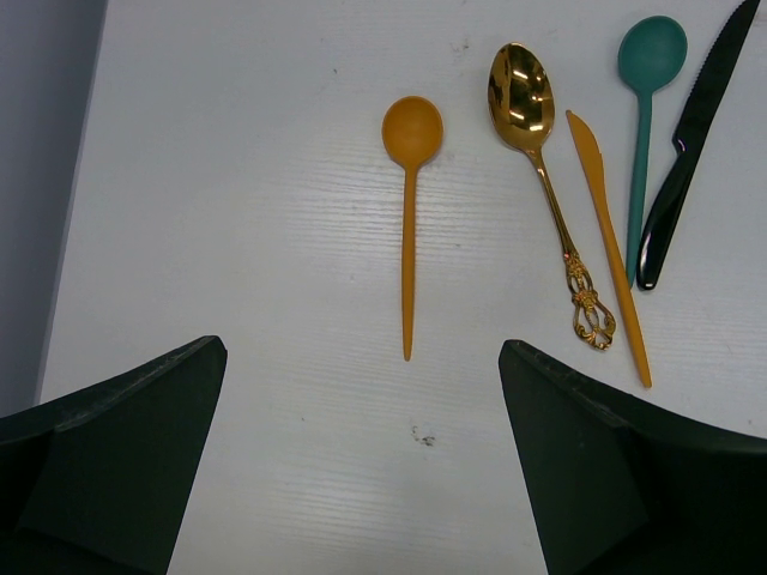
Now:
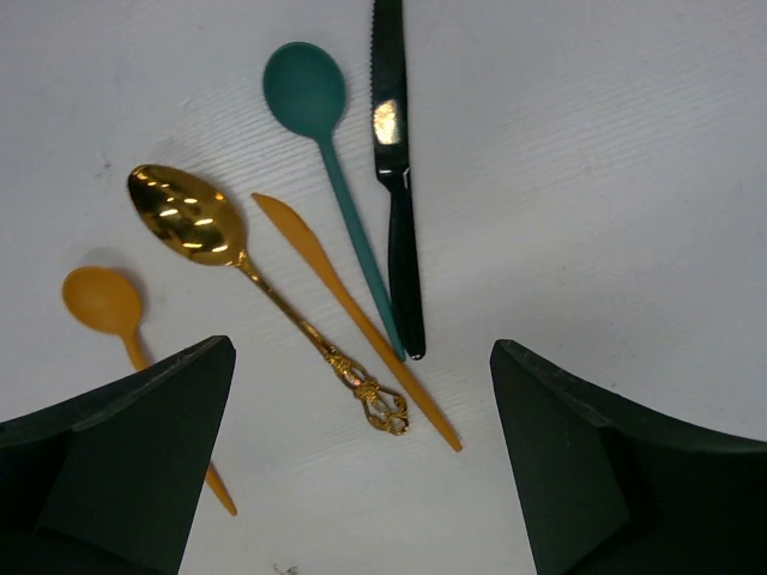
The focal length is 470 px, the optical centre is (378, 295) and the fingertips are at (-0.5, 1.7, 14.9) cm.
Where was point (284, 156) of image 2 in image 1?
[605, 96]
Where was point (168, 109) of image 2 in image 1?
[534, 29]
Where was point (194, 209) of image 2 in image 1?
[535, 85]
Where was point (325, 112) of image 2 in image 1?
[659, 75]
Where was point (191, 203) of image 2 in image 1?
[536, 79]
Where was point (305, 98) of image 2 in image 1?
[652, 58]
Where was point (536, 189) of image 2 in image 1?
out of view
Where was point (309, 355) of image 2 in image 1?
[550, 250]
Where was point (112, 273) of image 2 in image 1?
[435, 111]
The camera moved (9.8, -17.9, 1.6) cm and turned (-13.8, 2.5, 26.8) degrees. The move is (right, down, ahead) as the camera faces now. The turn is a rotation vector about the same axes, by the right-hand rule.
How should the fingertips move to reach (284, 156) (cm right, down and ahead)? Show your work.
In image 1: (605, 96)
Lens distortion: small
Corrected for the turn = (605, 96) rotated by (13.8, -2.5, -26.8) degrees = (458, -143)
Disparity in y = -143 - 156 = -299 px
Pixels from centre = -143 - 295 = -438 px
Depth = (focal length * move down - pixels from centre * move ahead) / disparity = (470 * (-17.9) - (-438) * 1.6) / (-299) = (-8413 - (-700.8)) / (-299) = -7712.2 / (-299) = 25.8 cm
Right of the camera = (x - centre x) * depth / focal length = (284 - 378) * 25.8 / 470 = -5.2 cm
Down from the camera = (y - centre y) * depth / focal length = (156 - 295) * 25.8 / 470 = -7.6 cm
From the fingertips = (right, down, depth) - fingertips = (-5.2, -7.6, 25.8) - (-0.5, 1.7, 14.9) = (-4.7, -9.3, 10.9) cm
Between the fingers? no
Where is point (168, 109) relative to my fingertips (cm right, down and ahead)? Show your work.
In image 1: (534, 29)
Lens distortion: small
Corrected for the turn = (534, 29) rotated by (13.8, -2.5, -26.8) degrees = (350, -191)
Disparity in y = -191 - 109 = -300 px
Pixels from centre = -191 - 295 = -486 px
Depth = (focal length * move down - pixels from centre * move ahead) / disparity = (470 * (-17.9) - (-486) * 1.6) / (-300) = (-8413 - (-777.6)) / (-300) = -7635.4 / (-300) = 25.5 cm
Right of the camera: about -11.5 cm
Down from the camera: about -10.2 cm
From the fingertips = (right, down, depth) - fingertips = (-11.5, -10.2, 25.5) - (-0.5, 1.7, 14.9) = (-11.0, -11.9, 10.6) cm
Between the fingers? no
